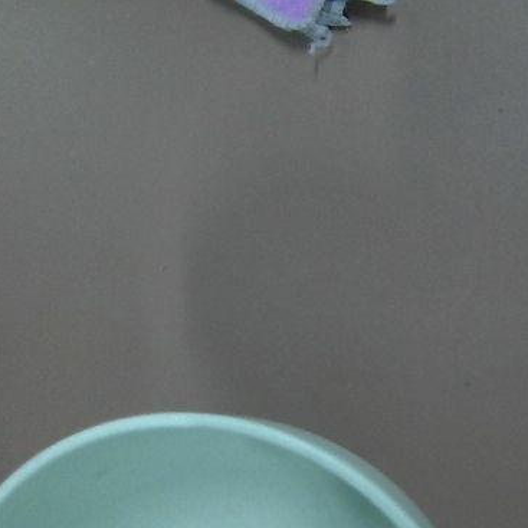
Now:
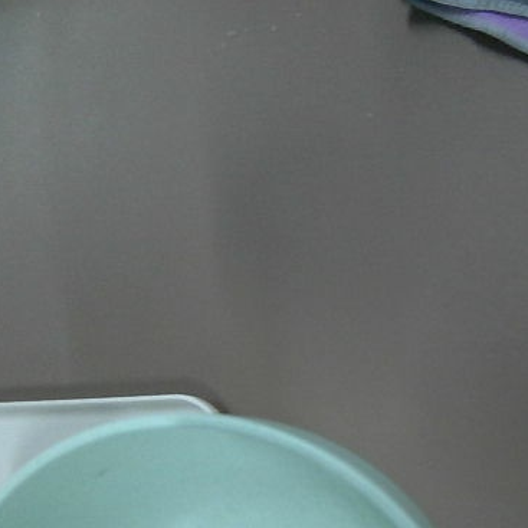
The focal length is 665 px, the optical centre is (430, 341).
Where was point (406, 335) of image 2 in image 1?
[112, 308]
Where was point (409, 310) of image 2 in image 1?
[117, 279]
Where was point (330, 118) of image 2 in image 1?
[49, 60]
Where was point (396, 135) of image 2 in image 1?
[115, 86]
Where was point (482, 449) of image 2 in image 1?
hidden
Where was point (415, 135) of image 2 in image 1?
[134, 88]
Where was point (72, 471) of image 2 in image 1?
moved
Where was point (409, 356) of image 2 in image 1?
[114, 330]
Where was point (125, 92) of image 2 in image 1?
out of view
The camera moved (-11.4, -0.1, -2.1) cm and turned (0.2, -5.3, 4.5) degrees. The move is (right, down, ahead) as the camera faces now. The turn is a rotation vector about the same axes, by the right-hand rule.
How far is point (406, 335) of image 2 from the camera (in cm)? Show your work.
Match in image 1: (112, 308)
Lens distortion: small
Corrected for the turn = (112, 308) rotated by (-0.2, 5.3, -4.5) degrees = (183, 333)
Disparity in x = 183 − 406 = -223 px
Pixels from centre = 183 − 430 = -247 px
Depth = (focal length × move right − pixels from centre × move ahead) / disparity = (665 × (-11.4) − (-247) × (-2.1)) / (-223) = (-7581 − 518.7) / (-223) = -8099.7 / (-223) = 36.3 cm
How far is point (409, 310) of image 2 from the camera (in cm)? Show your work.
Match in image 1: (117, 279)
Lens distortion: small
Corrected for the turn = (117, 279) rotated by (-0.2, 5.3, -4.5) degrees = (186, 305)
Disparity in x = 186 − 409 = -223 px
Pixels from centre = 186 − 430 = -244 px
Depth = (focal length × move right − pixels from centre × move ahead) / disparity = (665 × (-11.4) − (-244) × (-2.1)) / (-223) = (-7581 − 512.4) / (-223) = -8093.4 / (-223) = 36.3 cm
